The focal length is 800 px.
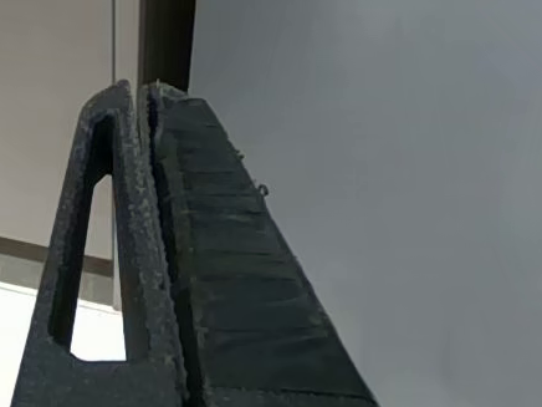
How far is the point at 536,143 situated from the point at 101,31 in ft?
0.949

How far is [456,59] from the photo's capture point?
1.636ft

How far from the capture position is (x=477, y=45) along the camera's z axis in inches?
19.22

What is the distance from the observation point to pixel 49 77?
0.595 meters

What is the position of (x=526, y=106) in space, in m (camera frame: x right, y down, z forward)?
(0.146, -0.059, 0.517)

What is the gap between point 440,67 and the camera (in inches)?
19.87

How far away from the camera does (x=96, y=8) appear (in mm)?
535

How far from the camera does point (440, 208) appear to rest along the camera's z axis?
1.971ft

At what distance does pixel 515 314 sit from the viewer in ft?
2.232

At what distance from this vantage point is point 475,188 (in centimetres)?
57.9

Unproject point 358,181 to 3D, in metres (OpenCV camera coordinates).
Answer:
(0.057, -0.017, 0.593)

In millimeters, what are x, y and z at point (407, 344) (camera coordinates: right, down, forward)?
(110, 119, 744)

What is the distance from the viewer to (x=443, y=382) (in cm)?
77.9
